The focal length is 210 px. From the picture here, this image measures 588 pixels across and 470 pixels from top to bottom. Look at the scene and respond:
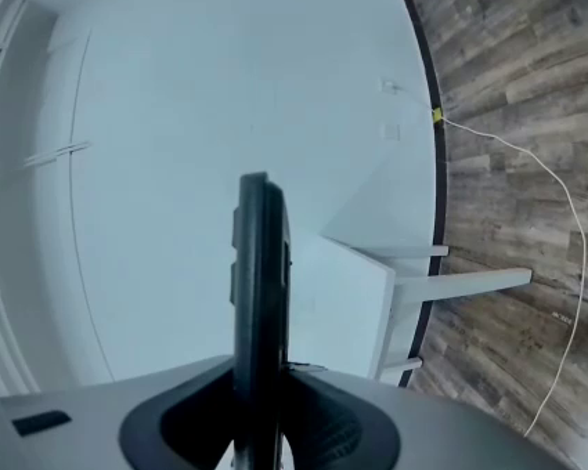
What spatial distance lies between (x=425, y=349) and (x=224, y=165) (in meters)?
1.624

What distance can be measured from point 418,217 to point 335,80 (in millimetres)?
854

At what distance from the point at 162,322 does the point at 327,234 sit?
106.6 centimetres

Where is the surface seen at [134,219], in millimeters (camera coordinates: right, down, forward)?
(-849, -103, 931)

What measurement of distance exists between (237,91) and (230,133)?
0.752 feet

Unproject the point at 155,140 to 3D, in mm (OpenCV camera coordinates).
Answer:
(-701, -514, 903)

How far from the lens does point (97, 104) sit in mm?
820

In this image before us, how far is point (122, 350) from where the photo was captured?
982mm

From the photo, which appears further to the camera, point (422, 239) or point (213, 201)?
point (422, 239)

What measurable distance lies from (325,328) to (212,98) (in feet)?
4.093

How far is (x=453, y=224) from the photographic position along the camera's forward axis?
1086 mm

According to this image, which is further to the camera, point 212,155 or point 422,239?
point 422,239

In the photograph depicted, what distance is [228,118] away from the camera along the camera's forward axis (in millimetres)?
942

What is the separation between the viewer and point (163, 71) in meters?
0.862

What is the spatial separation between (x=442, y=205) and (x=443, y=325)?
27.40 inches

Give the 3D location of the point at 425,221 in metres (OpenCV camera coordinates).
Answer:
(0.750, -0.084, 1.121)

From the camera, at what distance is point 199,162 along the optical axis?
0.948 m

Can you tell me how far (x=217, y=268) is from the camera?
1.012 metres

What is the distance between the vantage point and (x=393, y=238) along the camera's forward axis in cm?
110.5

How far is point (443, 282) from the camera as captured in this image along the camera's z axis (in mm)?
498
